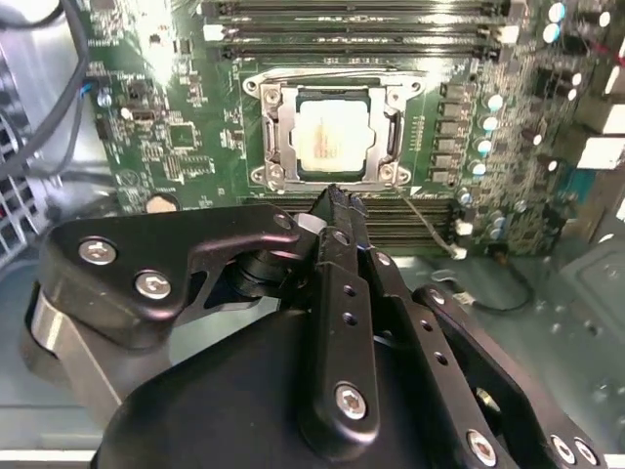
**Question:** distance from camera to the cpu cover at pixel x=275, y=137?
**Answer:** 231mm

**Question:** distance from camera to the spot at pixel x=375, y=24?
**Answer:** 202mm

**Question:** distance from camera to the spot at pixel x=428, y=109?
**Answer:** 227mm

**Question:** distance from camera to the spot at pixel x=51, y=311?
**Answer:** 69mm

